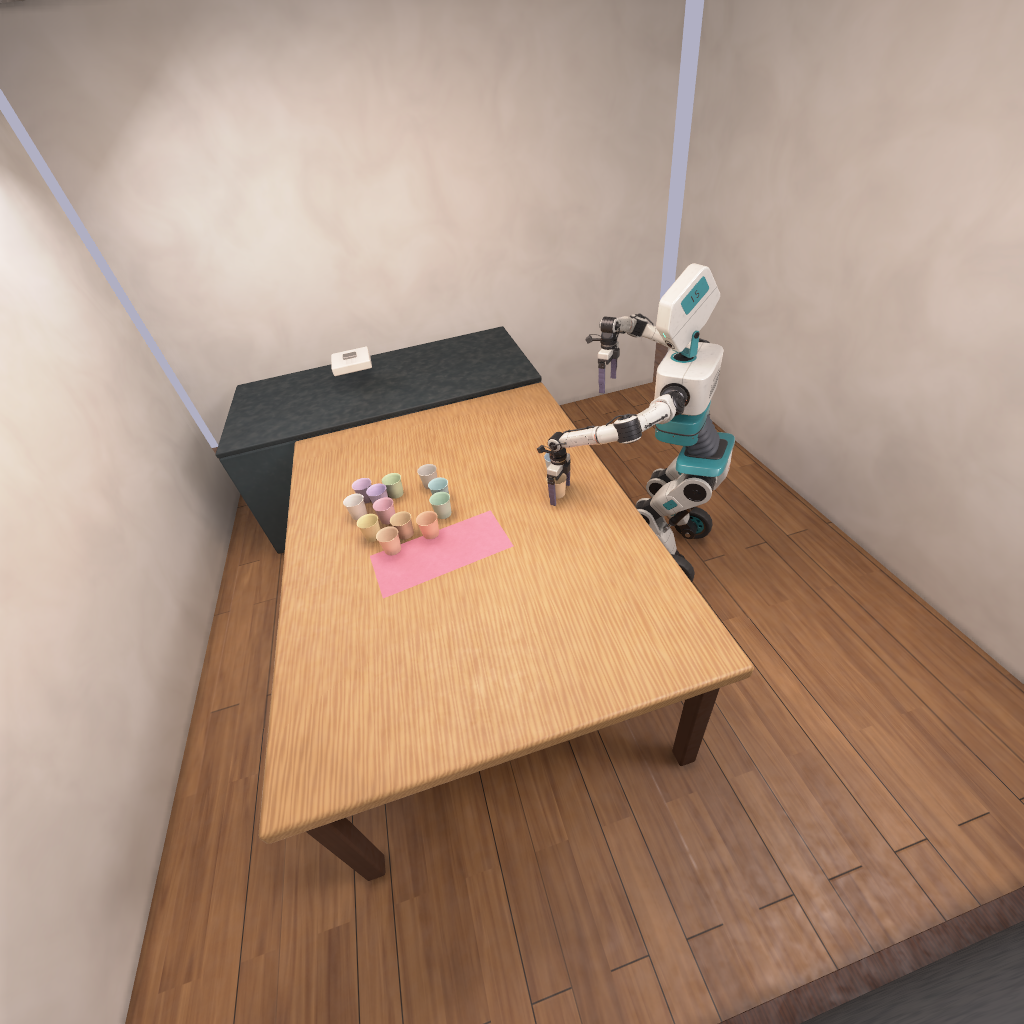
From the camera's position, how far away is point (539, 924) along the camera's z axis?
1.640 metres

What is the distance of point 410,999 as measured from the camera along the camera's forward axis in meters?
1.541

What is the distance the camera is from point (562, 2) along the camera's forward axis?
100.70 inches

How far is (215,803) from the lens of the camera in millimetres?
2042

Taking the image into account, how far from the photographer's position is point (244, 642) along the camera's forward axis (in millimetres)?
2639

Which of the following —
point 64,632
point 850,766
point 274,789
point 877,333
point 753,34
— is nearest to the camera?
point 274,789

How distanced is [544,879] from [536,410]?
6.683 feet

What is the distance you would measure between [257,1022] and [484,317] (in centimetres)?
358.1

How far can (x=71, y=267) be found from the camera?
2.378 meters

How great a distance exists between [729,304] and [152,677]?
12.254 feet

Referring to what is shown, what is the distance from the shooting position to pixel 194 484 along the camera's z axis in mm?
3001

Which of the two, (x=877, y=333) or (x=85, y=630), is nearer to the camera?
(x=85, y=630)

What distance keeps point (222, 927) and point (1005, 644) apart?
10.585 ft

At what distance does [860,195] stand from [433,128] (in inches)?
85.46

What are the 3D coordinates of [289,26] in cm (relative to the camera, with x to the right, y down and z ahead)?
(-105.8, -230.7, 234.5)

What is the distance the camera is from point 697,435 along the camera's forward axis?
2.090 meters

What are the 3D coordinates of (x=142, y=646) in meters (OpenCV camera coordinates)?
(-1.602, 0.583, 2.140)

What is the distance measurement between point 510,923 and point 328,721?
95.0 cm

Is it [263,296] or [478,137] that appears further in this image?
[263,296]

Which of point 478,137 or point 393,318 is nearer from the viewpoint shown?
point 478,137

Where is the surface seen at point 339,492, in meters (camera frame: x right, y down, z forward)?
(-0.798, -0.090, 2.282)

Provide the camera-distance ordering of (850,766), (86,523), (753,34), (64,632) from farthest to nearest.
(753,34) → (86,523) → (850,766) → (64,632)

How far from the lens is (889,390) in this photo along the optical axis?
226.1cm
